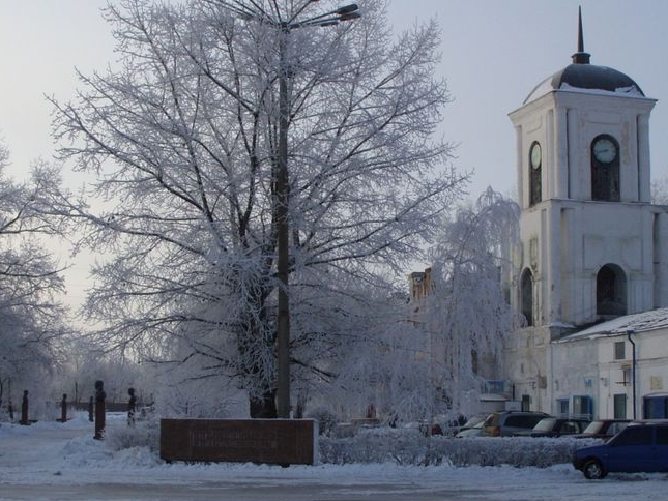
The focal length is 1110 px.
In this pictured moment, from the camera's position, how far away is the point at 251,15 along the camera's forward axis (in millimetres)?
28901

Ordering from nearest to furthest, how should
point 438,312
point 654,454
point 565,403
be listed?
1. point 654,454
2. point 438,312
3. point 565,403

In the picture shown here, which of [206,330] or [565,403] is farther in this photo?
[565,403]

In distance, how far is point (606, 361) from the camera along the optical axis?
49.8m

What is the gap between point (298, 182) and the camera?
29.4 meters

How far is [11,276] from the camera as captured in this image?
47.7m

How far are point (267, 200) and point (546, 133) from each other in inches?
1376

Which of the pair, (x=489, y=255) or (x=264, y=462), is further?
(x=489, y=255)

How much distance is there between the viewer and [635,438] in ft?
89.9

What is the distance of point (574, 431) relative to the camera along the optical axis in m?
36.2

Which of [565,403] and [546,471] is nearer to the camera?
[546,471]

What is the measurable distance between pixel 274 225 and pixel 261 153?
1.94 m

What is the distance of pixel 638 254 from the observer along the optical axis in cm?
6137

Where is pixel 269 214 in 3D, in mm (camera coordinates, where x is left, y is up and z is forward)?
(1745, 971, 30248)

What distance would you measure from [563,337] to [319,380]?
93.1 ft

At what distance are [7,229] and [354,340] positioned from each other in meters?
23.2

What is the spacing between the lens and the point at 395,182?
98.6 ft

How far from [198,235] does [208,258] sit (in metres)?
1.28

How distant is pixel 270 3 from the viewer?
30264 mm

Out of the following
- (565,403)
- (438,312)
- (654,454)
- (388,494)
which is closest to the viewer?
(388,494)

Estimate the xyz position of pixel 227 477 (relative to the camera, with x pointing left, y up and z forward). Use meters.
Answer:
(2.50, -5.32, 25.99)

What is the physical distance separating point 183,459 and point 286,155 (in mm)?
8262

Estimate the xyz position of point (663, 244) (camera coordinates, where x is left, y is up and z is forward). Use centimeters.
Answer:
(-1860, 32, 6281)
